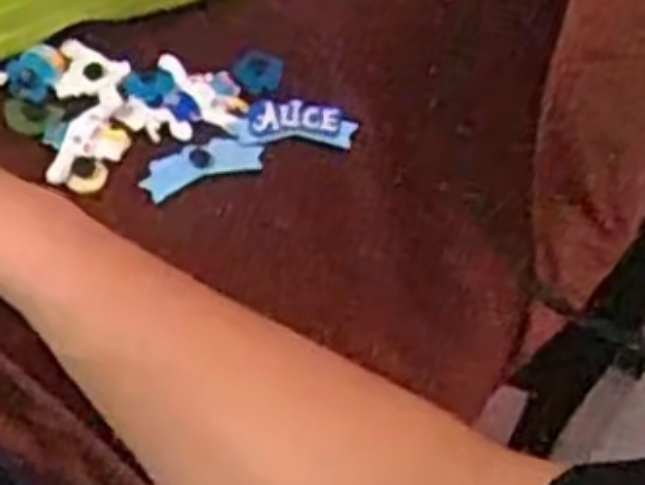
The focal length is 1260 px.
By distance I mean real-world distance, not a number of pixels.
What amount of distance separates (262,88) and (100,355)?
22.5cm

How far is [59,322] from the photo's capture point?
486 millimetres

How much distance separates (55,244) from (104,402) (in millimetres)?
65

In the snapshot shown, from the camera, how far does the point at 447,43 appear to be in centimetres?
83.7

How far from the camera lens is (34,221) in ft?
1.626

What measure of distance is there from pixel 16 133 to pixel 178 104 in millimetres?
83

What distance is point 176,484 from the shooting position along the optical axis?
483mm

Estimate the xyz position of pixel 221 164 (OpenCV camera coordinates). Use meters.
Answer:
(-0.051, -0.039, 0.628)

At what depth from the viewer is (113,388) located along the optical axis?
0.484m

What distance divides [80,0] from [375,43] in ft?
0.728

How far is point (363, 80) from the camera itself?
816 millimetres

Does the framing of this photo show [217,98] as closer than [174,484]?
No

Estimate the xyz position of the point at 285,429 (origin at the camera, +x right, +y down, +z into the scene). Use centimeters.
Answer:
(-1.4, 7.1, 48.6)

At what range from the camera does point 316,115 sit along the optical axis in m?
0.643

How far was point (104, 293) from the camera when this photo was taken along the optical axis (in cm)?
48.9

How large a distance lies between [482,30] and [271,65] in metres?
0.223

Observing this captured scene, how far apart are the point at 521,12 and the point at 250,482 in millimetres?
471

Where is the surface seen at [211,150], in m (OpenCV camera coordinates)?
(-0.056, -0.046, 0.629)

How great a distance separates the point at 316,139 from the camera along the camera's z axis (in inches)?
25.46
